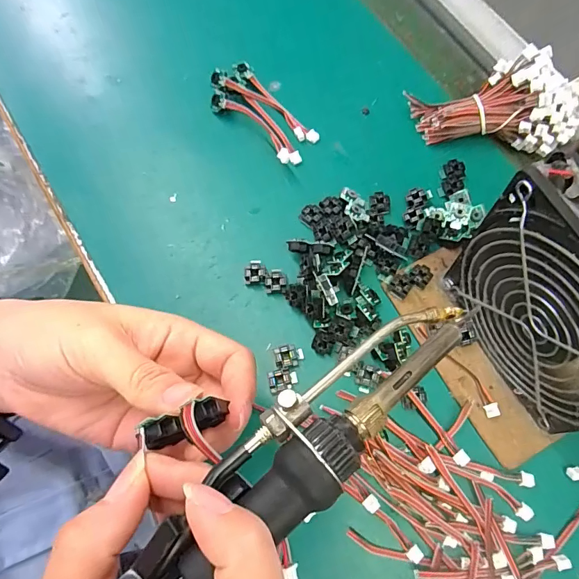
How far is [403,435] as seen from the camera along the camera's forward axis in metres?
0.246

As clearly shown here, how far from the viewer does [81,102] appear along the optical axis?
37.2cm

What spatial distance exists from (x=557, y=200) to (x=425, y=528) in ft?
0.608

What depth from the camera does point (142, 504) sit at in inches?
5.17

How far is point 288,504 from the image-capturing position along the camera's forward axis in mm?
116

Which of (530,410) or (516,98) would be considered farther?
(516,98)

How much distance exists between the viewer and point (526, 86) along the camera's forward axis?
0.289m

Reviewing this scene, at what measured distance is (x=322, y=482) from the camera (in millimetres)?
118

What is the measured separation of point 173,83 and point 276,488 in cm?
34.4

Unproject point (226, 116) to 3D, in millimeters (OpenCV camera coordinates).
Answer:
(-46, -132, 348)

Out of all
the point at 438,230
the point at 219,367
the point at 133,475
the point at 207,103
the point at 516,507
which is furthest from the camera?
the point at 207,103

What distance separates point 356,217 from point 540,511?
22.0 cm

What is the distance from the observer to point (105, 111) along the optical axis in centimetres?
36.5

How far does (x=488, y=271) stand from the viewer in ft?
0.727

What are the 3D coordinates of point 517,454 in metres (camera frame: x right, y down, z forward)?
(0.140, 0.102, 0.237)

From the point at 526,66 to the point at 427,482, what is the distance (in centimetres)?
28.7

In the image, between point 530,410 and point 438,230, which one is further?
point 438,230

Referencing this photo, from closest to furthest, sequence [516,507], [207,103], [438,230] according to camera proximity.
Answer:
[516,507] < [438,230] < [207,103]

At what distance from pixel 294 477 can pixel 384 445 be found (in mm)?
137

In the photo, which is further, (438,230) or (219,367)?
(438,230)

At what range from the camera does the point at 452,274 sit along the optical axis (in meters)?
0.271

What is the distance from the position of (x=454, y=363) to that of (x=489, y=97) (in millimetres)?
197

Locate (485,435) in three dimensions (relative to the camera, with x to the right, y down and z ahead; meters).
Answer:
(0.122, 0.091, 0.243)
